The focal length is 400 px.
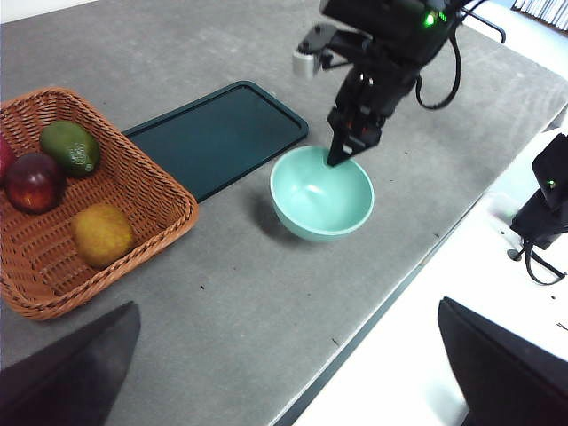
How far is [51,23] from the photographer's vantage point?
28.61 inches

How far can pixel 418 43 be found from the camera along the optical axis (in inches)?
14.93

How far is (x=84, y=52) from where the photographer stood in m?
0.687

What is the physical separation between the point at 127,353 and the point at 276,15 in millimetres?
887

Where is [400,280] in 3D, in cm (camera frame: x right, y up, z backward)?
(13.6, -8.3, -49.8)

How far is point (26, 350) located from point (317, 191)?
0.357 metres

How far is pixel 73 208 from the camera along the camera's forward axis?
1.578 ft

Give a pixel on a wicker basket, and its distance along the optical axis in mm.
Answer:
(134,190), 490 mm

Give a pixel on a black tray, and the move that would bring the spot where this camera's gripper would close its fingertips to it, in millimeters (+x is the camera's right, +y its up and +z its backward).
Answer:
(217,133), offset (-111, 150, -487)

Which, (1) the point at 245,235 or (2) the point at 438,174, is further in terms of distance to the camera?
(2) the point at 438,174

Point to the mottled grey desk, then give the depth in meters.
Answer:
(223, 294), 0.450 meters

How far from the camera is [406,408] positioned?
1.334 ft

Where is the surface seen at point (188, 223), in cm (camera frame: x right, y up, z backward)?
(-10.9, -1.1, -42.9)

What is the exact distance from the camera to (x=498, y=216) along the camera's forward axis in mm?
592

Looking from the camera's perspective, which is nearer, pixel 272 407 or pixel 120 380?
pixel 120 380

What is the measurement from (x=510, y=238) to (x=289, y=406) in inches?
15.23

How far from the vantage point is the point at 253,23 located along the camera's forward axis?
2.741 ft

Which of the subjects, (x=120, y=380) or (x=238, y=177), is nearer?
(x=120, y=380)

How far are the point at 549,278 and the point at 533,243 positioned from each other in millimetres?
48

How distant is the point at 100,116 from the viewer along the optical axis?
1.659 ft
